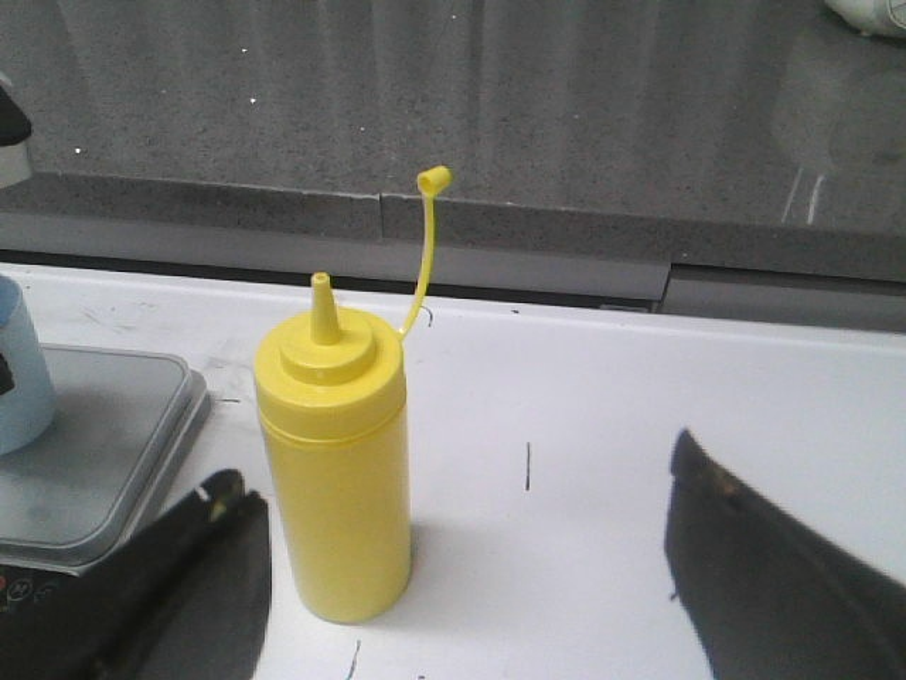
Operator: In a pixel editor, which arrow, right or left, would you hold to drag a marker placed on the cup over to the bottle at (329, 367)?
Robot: right
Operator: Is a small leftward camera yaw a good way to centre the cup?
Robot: yes
